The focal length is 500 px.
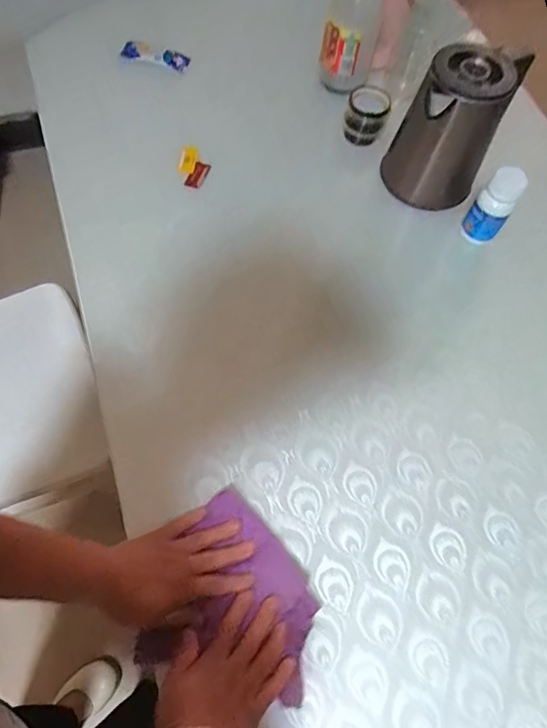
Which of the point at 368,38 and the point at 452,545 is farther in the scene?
the point at 368,38

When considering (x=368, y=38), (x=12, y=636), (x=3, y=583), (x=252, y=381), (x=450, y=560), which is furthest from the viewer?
(x=12, y=636)

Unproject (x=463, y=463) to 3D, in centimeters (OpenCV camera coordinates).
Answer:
(22.9, 12.2, 61.3)

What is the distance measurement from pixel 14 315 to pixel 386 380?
765mm

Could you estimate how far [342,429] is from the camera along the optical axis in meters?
0.618

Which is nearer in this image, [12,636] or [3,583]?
[3,583]

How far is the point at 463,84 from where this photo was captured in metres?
0.689

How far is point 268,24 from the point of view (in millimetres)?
1244

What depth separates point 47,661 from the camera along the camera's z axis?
1.028 meters

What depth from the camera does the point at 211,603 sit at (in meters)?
0.490

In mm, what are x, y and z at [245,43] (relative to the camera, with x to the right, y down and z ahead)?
(-67, -734, 1191)

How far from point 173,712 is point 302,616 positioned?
15.0cm

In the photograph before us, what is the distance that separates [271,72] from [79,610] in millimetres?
1151

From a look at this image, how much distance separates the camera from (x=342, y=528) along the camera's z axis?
565 mm

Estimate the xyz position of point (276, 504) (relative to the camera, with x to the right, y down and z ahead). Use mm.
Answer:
(3, 164, 570)

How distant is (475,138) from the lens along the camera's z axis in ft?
2.399

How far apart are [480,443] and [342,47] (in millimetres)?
641

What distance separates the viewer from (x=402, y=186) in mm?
807

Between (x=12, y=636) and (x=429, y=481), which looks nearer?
(x=429, y=481)

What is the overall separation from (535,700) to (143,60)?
3.520ft

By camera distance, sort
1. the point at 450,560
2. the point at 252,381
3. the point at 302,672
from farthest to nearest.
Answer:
the point at 252,381 → the point at 450,560 → the point at 302,672

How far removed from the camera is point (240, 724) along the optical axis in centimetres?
43.5

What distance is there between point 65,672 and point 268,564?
2.718 feet
